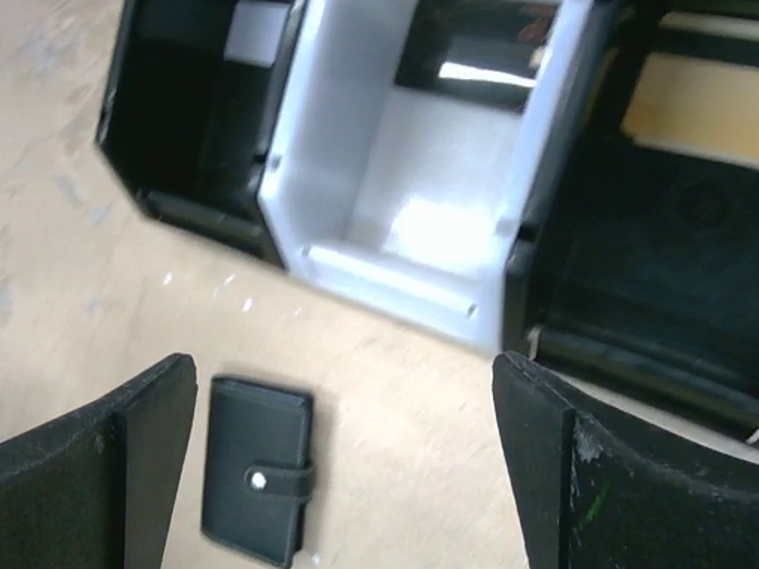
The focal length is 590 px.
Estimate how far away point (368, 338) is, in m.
0.34
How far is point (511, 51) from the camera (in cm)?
29.6
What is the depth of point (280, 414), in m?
0.35
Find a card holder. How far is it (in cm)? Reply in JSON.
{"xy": [259, 472], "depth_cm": 35.6}
